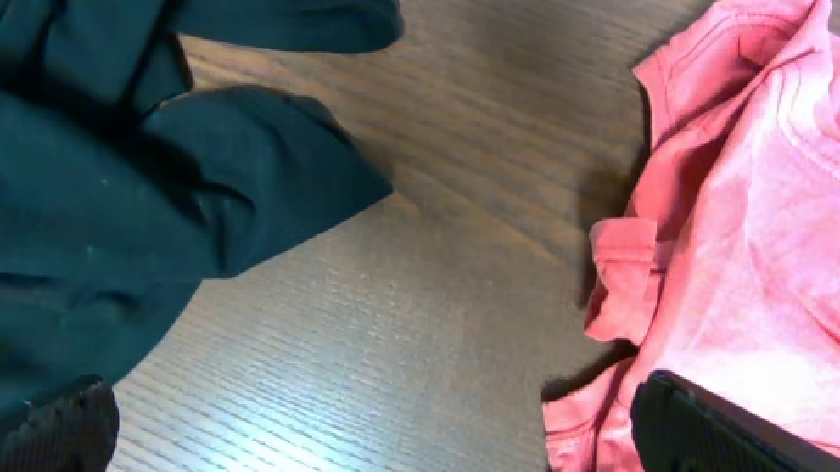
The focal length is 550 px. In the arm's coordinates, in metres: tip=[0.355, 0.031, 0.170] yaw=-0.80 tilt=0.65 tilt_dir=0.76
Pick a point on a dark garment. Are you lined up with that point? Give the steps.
Dark garment: pixel (44, 201)
Going straight down, the gripper lands at: (371, 348)
Error right in the picture ≈ -0.145 m
Error up in the picture ≈ 0.063 m
Picture right, in the arm's axes = (cos(yaw), sin(yaw)) = (cos(-0.80), sin(-0.80)) = (0.697, -0.717)
Picture up, in the arm's axes = (-sin(yaw), cos(yaw)) = (0.717, 0.697)
Move = error right × picture right + error up × picture up = -0.145 × (0.697, -0.717) + 0.063 × (0.717, 0.697) = (-0.056, 0.148) m
Goal = tip + move = (0.355, 0.031) + (-0.056, 0.148) = (0.299, 0.179) m
Length of the move = √((-0.056)² + 0.148²) = 0.158 m
Lined up (within 0.02 m)? 0.158 ≥ 0.02, so no
